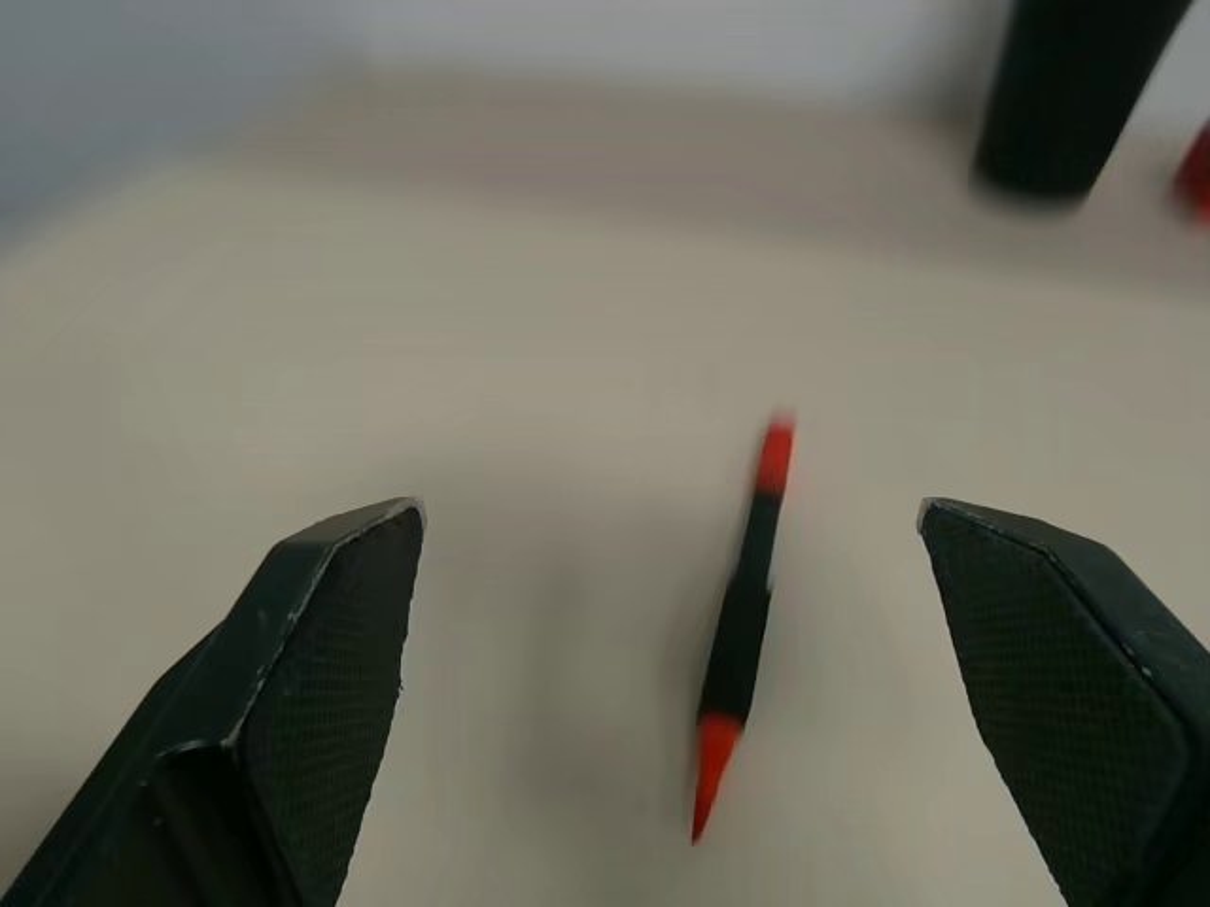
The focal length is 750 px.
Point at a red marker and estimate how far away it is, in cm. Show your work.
Position in the image: (725, 707)
Opposite edges: (717, 626), (763, 635)
Apparent size = sqrt((763 - 717)**2 + (635 - 626)**2) = 47 px
Physical size ~ 1.2 cm
Distance from the camera = focal length * physical size / apparent size = 750 * 1.2 / 47 = 19.1 cm
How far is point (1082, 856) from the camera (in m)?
0.069
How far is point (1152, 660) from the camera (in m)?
0.061
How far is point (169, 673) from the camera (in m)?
0.062
